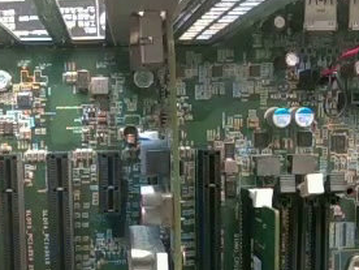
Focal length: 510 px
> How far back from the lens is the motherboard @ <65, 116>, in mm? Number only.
210
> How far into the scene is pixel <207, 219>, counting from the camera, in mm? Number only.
216
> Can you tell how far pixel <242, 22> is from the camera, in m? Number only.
0.169
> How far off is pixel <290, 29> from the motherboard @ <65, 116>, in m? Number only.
0.099
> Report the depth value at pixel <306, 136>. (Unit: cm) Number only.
22.4
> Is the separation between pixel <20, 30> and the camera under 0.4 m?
yes
